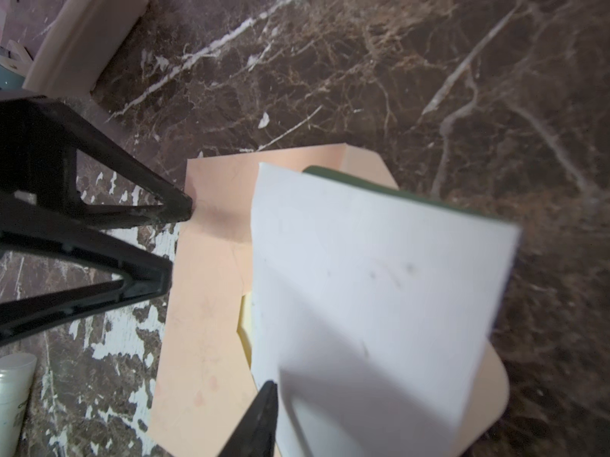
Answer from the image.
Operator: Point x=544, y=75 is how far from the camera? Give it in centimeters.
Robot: 8.0cm
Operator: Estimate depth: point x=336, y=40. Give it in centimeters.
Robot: 12.5cm
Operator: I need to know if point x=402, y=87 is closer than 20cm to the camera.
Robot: yes
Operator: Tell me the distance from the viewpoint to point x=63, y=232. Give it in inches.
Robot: 3.4in
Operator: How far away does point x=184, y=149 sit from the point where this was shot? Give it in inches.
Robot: 7.0in
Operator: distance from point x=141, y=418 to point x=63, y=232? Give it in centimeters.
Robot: 14.5cm
